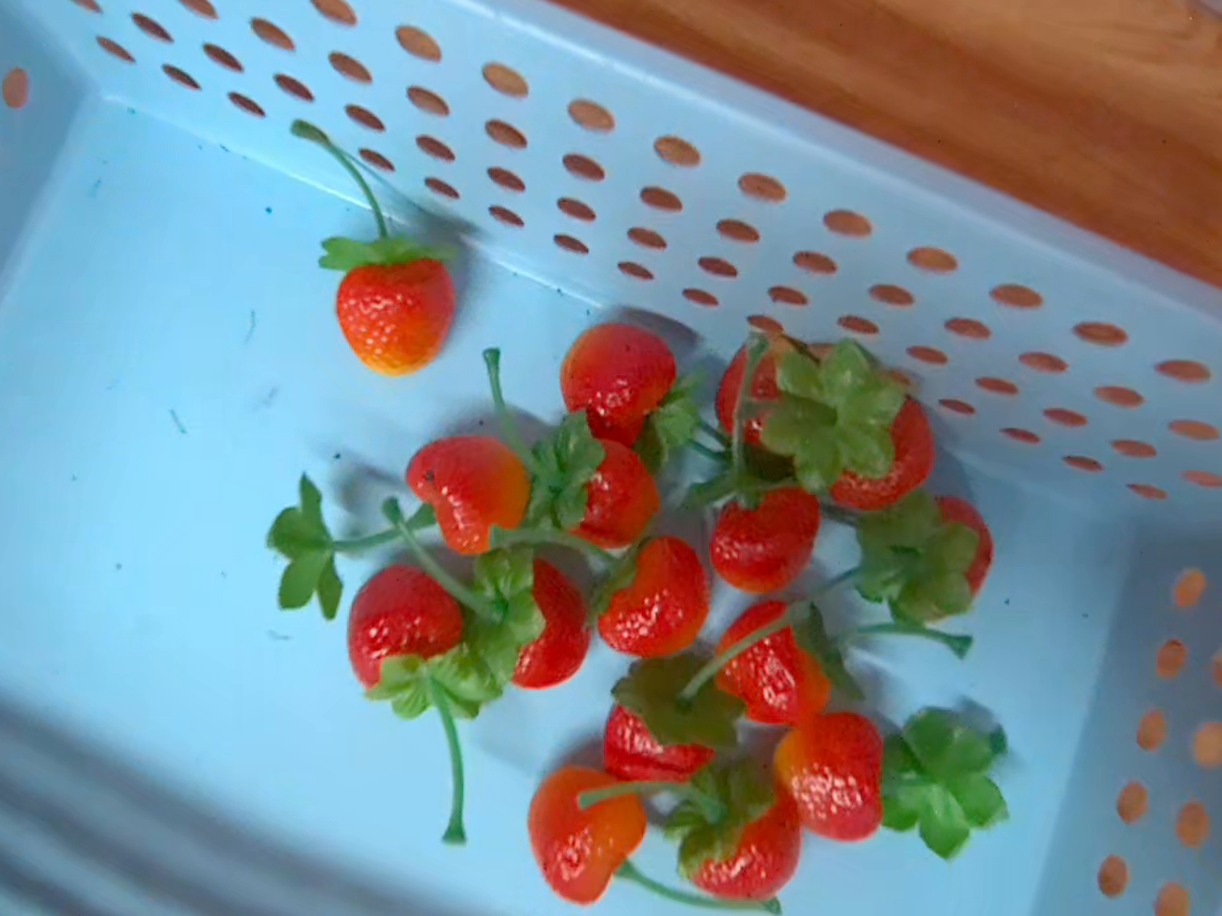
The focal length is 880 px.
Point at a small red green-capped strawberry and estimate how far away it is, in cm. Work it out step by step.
Position in the image: (466, 470)
Edge pixels: (442, 439), (502, 528)
Span in the image = sqrt((502 - 442)^2 + (528 - 439)^2) = 107 px
Real span: about 2.2 cm
Distance = focal length * real span / span in the image = 880 * 2.2 / 107 = 18.1 cm
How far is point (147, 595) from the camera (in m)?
0.197
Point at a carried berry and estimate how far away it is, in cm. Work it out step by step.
Position in the image: (588, 843)
Edge pixels: (533, 797), (622, 864)
Span in the image = sqrt((622 - 533)^2 + (864 - 797)^2) = 111 px
Real span: about 2.3 cm
Distance = focal length * real span / span in the image = 880 * 2.3 / 111 = 18.2 cm
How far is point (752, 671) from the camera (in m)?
0.191
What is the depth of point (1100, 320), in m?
0.146
